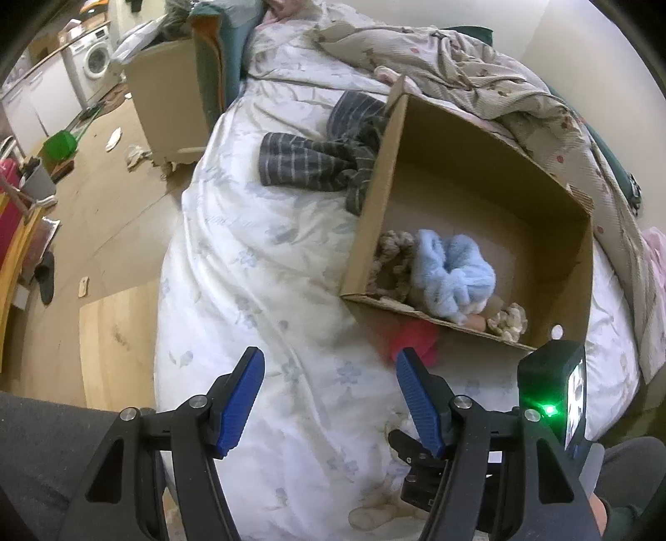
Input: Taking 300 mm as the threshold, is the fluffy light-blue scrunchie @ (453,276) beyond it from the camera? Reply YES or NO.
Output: NO
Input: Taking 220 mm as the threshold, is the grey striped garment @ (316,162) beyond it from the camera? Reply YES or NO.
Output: YES
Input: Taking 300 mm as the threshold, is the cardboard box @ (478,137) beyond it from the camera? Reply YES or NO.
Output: NO
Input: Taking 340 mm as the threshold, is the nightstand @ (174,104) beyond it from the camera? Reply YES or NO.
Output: YES
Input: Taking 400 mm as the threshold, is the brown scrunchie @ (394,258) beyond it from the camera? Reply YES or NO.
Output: NO
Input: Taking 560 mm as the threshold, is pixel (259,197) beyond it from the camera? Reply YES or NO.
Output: NO
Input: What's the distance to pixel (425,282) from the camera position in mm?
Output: 207 mm
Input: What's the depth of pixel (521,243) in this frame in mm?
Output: 284 mm
